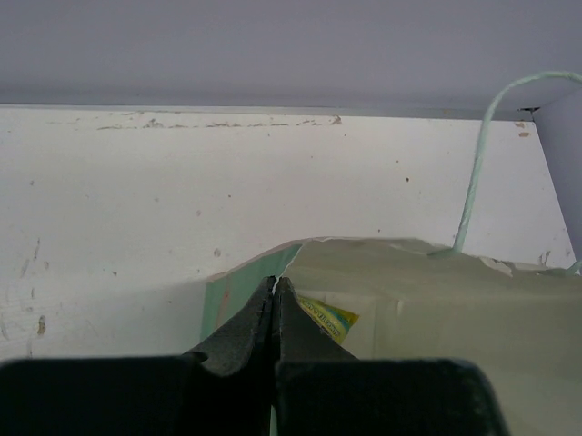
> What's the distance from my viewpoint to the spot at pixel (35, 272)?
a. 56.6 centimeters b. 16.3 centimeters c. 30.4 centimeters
c. 30.4 centimeters
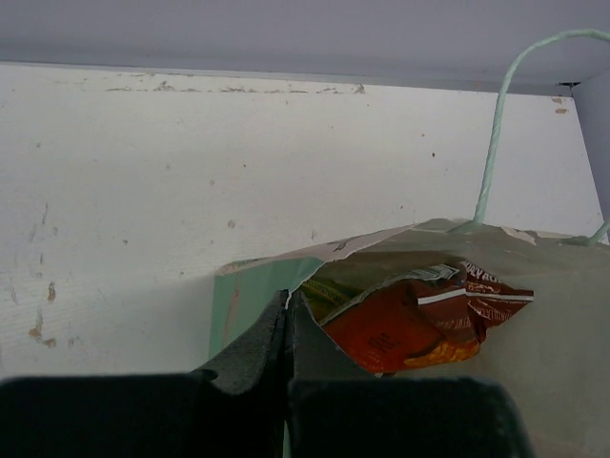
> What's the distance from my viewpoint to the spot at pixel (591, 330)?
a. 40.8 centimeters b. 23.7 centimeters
b. 23.7 centimeters
